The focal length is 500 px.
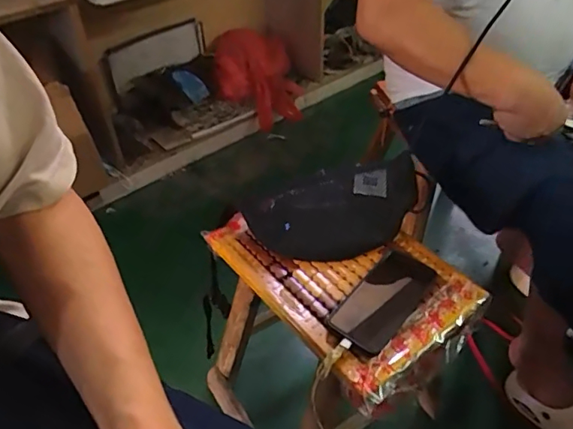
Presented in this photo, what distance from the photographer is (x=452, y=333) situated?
69.3 centimetres

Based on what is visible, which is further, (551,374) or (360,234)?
(551,374)

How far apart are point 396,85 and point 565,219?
15.58 inches

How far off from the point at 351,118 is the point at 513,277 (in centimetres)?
80.0

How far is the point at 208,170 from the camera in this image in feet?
5.311

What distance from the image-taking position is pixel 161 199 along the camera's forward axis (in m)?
1.597

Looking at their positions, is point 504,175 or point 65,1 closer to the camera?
point 504,175

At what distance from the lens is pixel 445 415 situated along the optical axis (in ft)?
3.352

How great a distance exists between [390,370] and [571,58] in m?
0.664

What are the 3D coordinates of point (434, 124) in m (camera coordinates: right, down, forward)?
(0.267, -0.162, 0.905)

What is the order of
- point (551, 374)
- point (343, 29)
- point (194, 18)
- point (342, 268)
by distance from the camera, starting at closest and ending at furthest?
point (342, 268)
point (551, 374)
point (194, 18)
point (343, 29)

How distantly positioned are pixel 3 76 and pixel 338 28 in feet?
5.937

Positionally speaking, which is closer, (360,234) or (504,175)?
(360,234)

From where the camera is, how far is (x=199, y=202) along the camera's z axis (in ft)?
5.172

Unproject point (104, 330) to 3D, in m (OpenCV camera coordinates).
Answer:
(-0.128, 0.081, 0.352)

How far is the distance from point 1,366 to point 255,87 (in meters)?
1.400

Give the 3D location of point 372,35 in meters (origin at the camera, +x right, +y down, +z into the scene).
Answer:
(0.123, -0.257, 0.720)

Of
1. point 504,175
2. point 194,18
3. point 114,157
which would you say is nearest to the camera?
point 504,175

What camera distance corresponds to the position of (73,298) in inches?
14.26

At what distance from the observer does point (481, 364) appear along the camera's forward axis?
110.7 cm

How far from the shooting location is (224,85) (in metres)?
1.709

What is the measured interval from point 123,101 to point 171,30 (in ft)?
0.937

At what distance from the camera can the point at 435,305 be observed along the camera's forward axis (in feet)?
2.211
